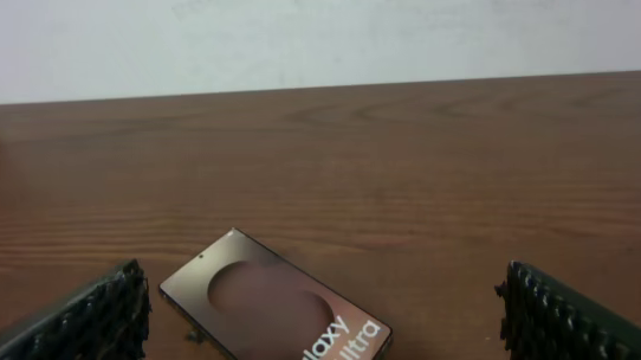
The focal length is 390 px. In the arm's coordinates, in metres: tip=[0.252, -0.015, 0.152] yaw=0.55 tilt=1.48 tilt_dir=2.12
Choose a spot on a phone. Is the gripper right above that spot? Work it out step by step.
Phone: pixel (265, 310)
Where the gripper would land: below the image
Error right in the image ≈ -0.055 m
Error up in the image ≈ 0.108 m
Image right, in the arm's axes = (cos(yaw), sin(yaw)) = (cos(0.55), sin(0.55)) = (0.853, 0.523)
Image up, in the arm's axes = (-sin(yaw), cos(yaw)) = (-0.523, 0.853)
Move = error right * image right + error up * image up = -0.055 * (0.853, 0.523) + 0.108 * (-0.523, 0.853) = (-0.103, 0.063) m
Target = tip + move = (0.252, -0.015) + (-0.103, 0.063) = (0.149, 0.048) m
Length of the move = sqrt((-0.103)^2 + 0.063^2) = 0.121 m
Lined up (within 0.02 m)? 0.121 >= 0.02, so no
